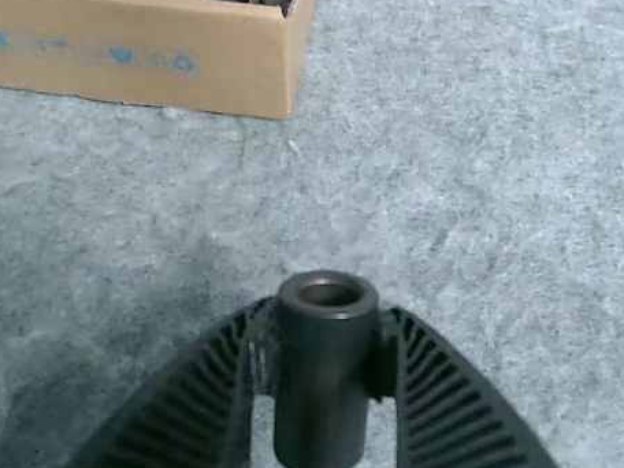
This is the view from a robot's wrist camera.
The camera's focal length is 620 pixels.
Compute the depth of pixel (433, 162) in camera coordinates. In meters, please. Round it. 0.23
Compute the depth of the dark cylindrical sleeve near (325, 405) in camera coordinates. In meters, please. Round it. 0.12
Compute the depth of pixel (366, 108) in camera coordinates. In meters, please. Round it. 0.25
